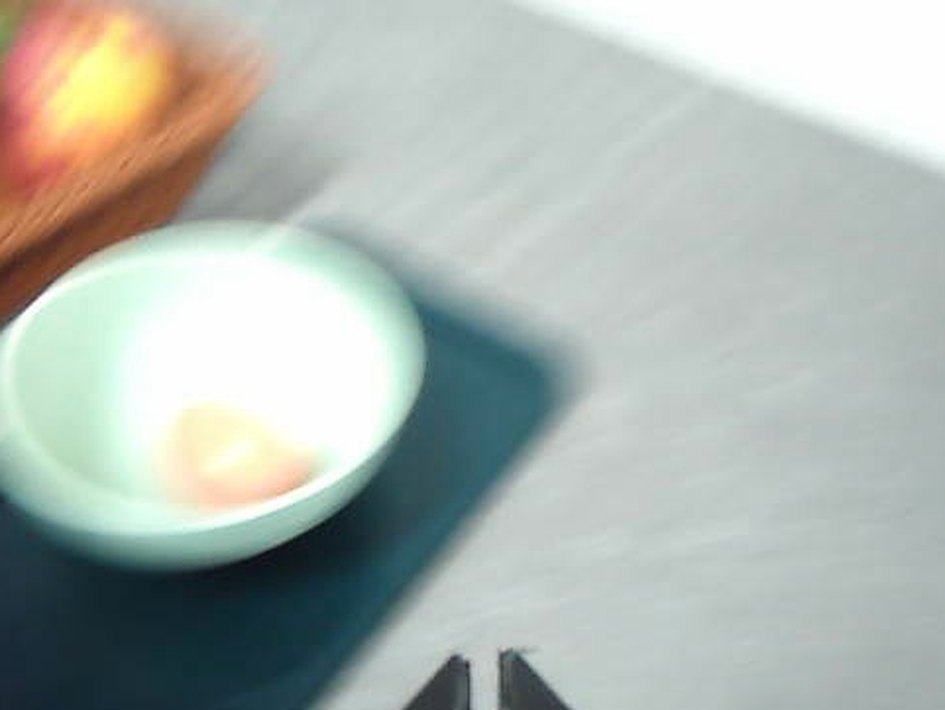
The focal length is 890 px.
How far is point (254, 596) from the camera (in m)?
0.321
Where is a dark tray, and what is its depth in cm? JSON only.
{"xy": [132, 693], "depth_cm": 29.3}
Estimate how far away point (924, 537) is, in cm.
38.7
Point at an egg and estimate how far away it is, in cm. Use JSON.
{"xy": [226, 461], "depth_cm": 31.7}
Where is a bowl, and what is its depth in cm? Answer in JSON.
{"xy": [272, 323], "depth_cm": 34.6}
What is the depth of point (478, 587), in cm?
34.1
